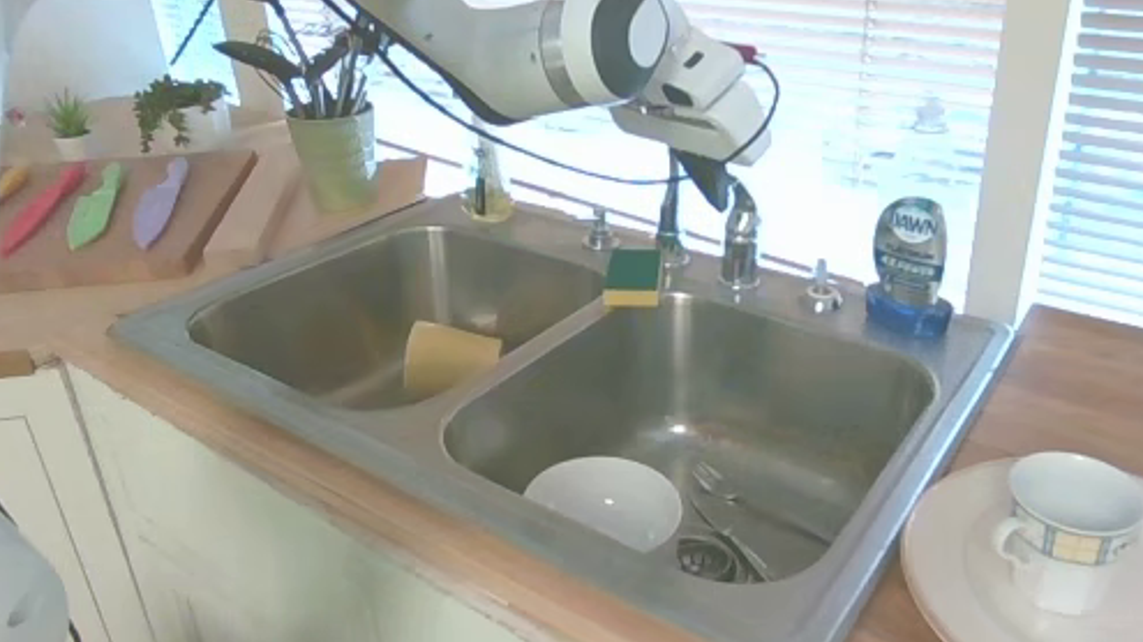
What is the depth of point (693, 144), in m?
0.875
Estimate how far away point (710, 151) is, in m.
0.862
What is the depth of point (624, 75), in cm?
71.0
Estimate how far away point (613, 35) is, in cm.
69.5
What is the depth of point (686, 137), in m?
0.875
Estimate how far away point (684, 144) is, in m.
0.889
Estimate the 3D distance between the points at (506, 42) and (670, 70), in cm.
15.3
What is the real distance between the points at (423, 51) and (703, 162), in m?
0.315
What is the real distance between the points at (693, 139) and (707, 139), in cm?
2.3
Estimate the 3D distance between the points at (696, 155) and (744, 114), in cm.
10.7
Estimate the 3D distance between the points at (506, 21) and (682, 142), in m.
0.225
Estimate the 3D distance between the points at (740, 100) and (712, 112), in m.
0.029
